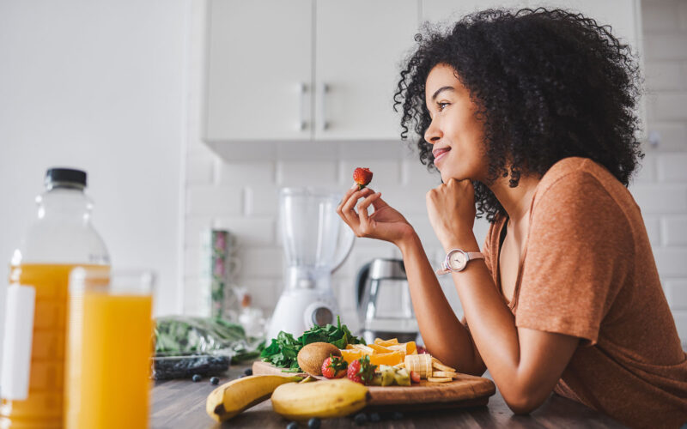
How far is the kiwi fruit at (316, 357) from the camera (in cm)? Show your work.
Opposite edges: (297, 355), (341, 355)
True size ≈ 6.9 cm
Size in pixels = 341 − 297 = 44 px
Focal length ≈ 570 px
Depth = focal length × true size / size in pixels = 570 × 6.9 / 44 = 89.4 cm
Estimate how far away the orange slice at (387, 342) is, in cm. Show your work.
Opposite edges: (373, 342), (398, 342)
True size ≈ 4.7 cm
Size in pixels = 398 − 373 = 25 px
Depth = focal length × true size / size in pixels = 570 × 4.7 / 25 = 107.2 cm
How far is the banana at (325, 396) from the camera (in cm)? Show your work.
Opposite edges: (271, 403), (369, 395)
True size ≈ 12.5 cm
Size in pixels = √((369 − 271)² + (403 − 395)²) = 98 px
Depth = focal length × true size / size in pixels = 570 × 12.5 / 98 = 72.7 cm
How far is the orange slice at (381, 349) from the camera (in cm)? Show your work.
Opposite edges: (366, 346), (394, 351)
True size ≈ 4.8 cm
Size in pixels = √((394 − 366)² + (351 − 346)²) = 28 px
Depth = focal length × true size / size in pixels = 570 × 4.8 / 28 = 97.7 cm
